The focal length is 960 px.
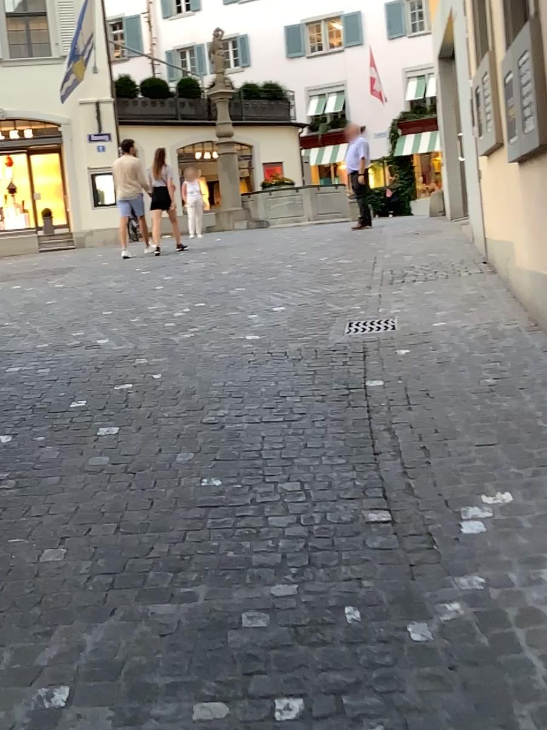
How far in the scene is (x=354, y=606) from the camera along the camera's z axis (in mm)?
3021

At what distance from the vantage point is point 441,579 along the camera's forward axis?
316 cm

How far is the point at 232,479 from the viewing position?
13.6 feet

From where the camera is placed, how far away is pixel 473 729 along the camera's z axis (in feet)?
7.86

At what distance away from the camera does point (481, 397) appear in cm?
500

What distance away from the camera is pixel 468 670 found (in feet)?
8.67

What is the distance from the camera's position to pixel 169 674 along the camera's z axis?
8.84 ft

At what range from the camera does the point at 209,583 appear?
3228mm
